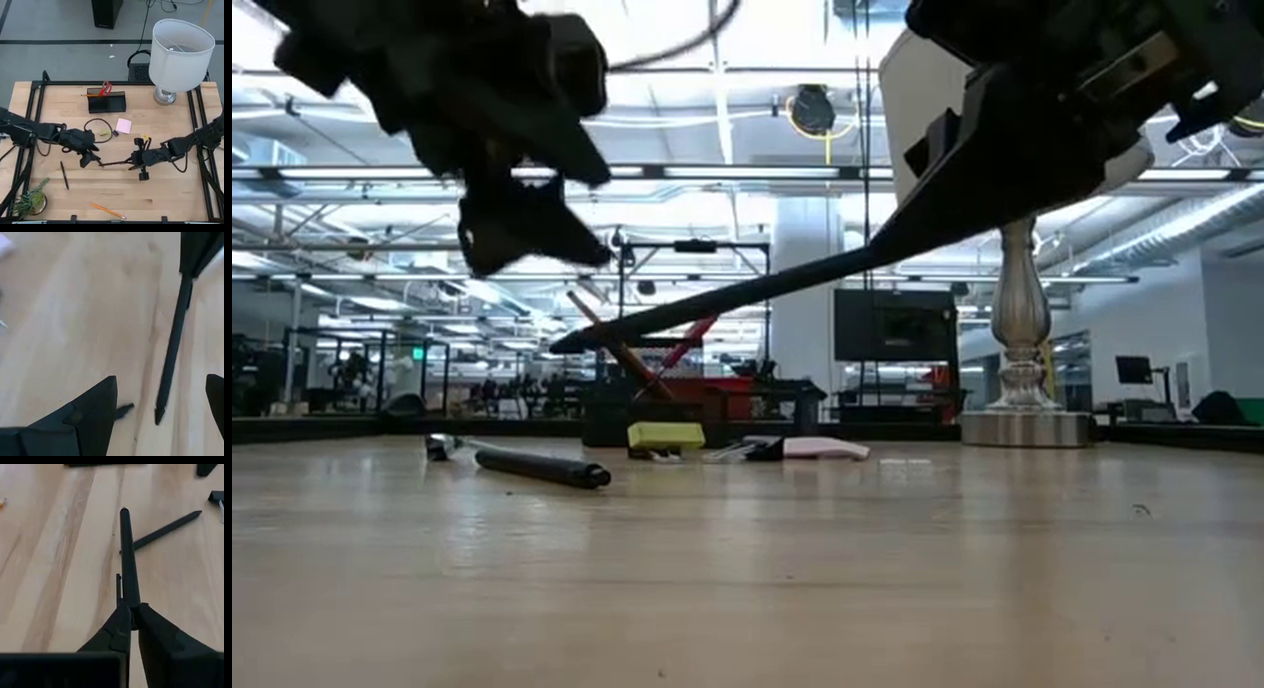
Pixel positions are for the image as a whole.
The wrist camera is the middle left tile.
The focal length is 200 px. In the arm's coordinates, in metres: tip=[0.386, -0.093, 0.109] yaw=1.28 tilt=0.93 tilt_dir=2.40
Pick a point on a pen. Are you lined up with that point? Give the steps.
Pen: at (170, 356)
Where the gripper would land, going straight down: (94, 410)
Offset right in the picture ~ 0.035 m
Offset up in the picture ~ 0.034 m
Picture right, in the arm's axes = (cos(yaw), sin(yaw)) = (cos(1.28), sin(1.28)) = (0.287, 0.958)
Picture up, in the arm's axes = (-sin(yaw), cos(yaw)) = (-0.958, 0.287)
Move = offset right * picture right + offset up * picture up = 0.035 * (0.287, 0.958) + 0.034 * (-0.958, 0.287) = (-0.023, 0.043) m
Target = tip + move = (0.386, -0.093) + (-0.023, 0.043) = (0.363, -0.050) m
Distance to move = sqrt((-0.023)**2 + 0.043**2) = 0.049 m
Lined up (within 0.02 m)? 0.049 >= 0.02, so no
